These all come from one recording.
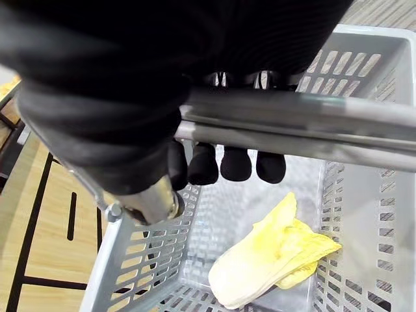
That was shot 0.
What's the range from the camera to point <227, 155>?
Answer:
11.5 centimeters
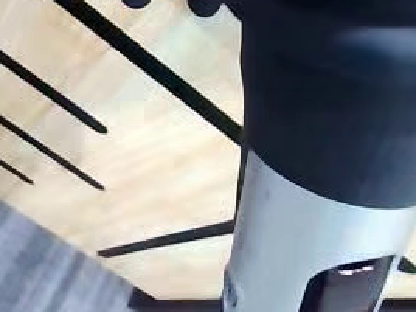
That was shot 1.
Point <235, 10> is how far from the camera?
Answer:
6.6 centimeters
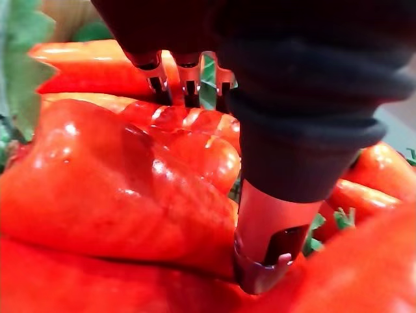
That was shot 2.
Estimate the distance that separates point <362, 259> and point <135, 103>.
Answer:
13.1 centimeters
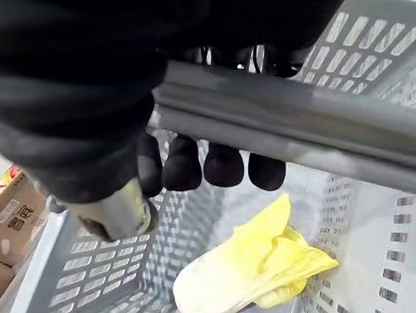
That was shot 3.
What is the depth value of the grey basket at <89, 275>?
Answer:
23.1 centimeters
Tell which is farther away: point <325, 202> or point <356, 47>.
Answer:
point <325, 202>
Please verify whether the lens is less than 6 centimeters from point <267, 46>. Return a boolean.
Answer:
false
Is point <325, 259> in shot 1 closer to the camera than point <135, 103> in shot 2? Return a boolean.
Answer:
true
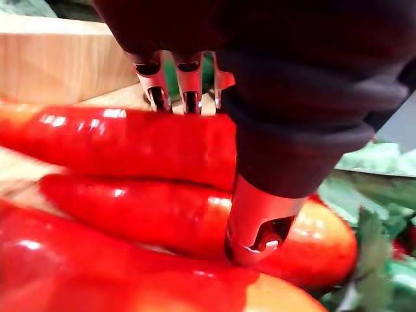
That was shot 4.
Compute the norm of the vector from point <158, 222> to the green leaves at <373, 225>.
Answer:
12.8 centimeters
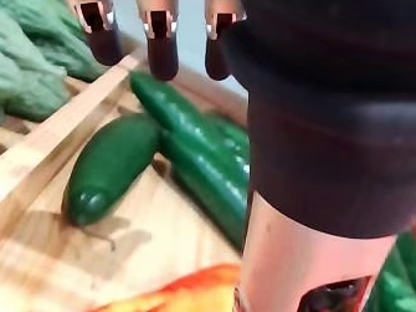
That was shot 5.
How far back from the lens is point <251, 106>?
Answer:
6.2 centimeters
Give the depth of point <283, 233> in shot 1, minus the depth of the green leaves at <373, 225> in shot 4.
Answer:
-3.1 centimeters
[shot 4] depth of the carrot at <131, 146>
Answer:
12.8 centimeters
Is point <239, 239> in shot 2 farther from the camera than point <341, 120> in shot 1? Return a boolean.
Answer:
true
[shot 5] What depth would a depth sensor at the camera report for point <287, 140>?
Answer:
5.8 centimeters
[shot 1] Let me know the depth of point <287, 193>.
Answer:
7.4 centimeters
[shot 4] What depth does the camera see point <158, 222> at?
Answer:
13.2 centimeters
